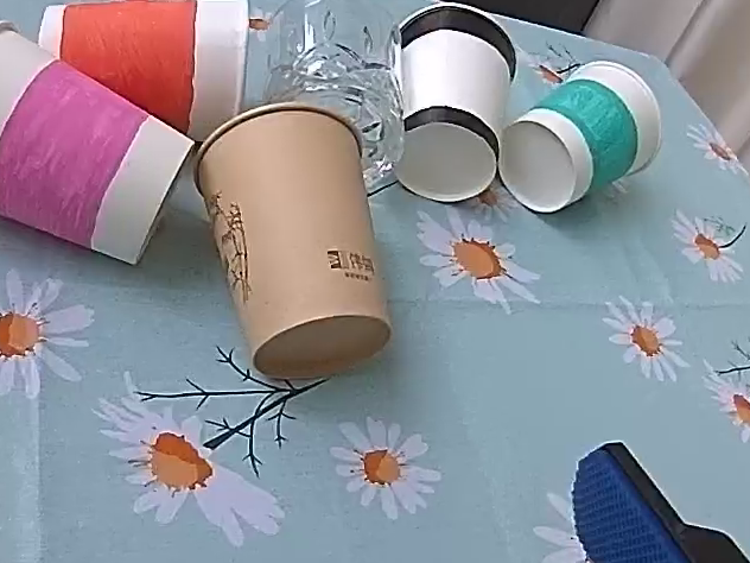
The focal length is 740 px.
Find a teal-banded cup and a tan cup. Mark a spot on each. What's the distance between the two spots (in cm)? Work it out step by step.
Teal-banded cup: at (593, 128), depth ≈ 37.3 cm
Tan cup: at (278, 177), depth ≈ 26.5 cm
Gap across the image ≈ 17.6 cm
Depth gap = 37.3 - 26.5 = 10.8 cm
Distance = √(gap across the image² + depth gap²) = √(17.6² + 10.8²) = 20.6 cm
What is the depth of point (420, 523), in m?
0.252
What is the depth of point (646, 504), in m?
0.090
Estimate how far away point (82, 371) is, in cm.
25.6
